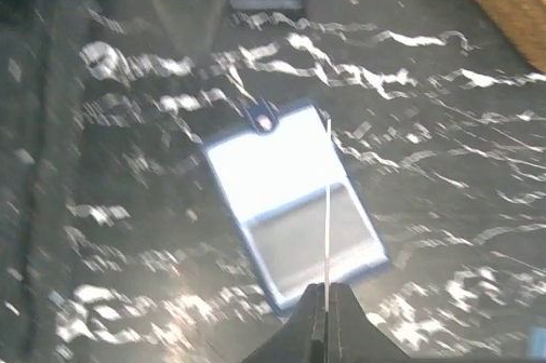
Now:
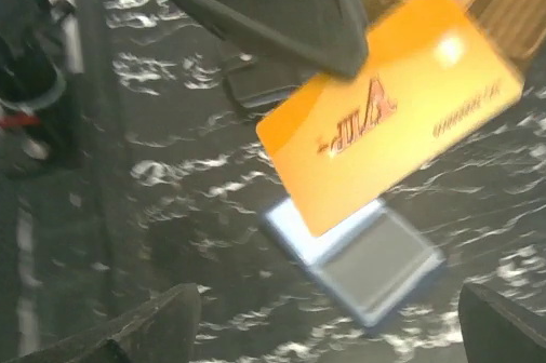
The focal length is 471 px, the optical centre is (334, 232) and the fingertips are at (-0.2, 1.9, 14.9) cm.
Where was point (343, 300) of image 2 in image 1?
[261, 271]
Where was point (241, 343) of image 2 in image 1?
[146, 283]
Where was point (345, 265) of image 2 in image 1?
[275, 234]
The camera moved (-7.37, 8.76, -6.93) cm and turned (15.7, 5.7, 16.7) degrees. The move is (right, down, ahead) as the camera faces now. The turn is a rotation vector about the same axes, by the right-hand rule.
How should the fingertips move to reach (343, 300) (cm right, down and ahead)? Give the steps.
Same point in image 1: (261, 271)
Lens distortion: small
With the camera's turn undone = (261, 271) rotated by (-15.7, -5.7, -16.7) degrees = (241, 437)
Parallax in y = 437 - 300 = 137 px
Pixels from centre = 437 - 232 = 205 px
Depth = (focal length * move down - pixels from centre * move ahead) / parallax = (471 * 8.76 - 205 * (-6.93)) / 137 = (4125.96 - (-1420.65)) / 137 = 5546.61 / 137 = 40.5 cm
Right of the camera = (x - centre x) * depth / focal length = (343 - 334) * 40.5 / 471 = 0.8 cm
Down from the camera = (y - centre y) * depth / focal length = (300 - 232) * 40.5 / 471 = 5.8 cm
Offset = (right, down, depth) - fingertips = (0.8, 5.8, 40.5) - (-0.2, 1.9, 14.9) = (1.0, 3.9, 25.6) cm
Between the fingers? no
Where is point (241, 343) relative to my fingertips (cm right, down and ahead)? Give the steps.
Same point in image 1: (146, 283)
Lens distortion: small
With the camera's turn undone = (146, 283) rotated by (-15.7, -5.7, -16.7) degrees = (116, 494)
Parallax in y = 494 - 343 = 151 px
Pixels from centre = 494 - 232 = 262 px
Depth = (focal length * move down - pixels from centre * move ahead) / parallax = (471 * 8.76 - 262 * (-6.93)) / 151 = (4125.96 - (-1815.66)) / 151 = 5941.62 / 151 = 39.3 cm
Right of the camera = (x - centre x) * depth / focal length = (241 - 334) * 39.3 / 471 = -7.8 cm
Down from the camera = (y - centre y) * depth / focal length = (343 - 232) * 39.3 / 471 = 9.3 cm
Offset = (right, down, depth) - fingertips = (-7.8, 9.3, 39.3) - (-0.2, 1.9, 14.9) = (-7.6, 7.4, 24.4) cm
Between the fingers? no
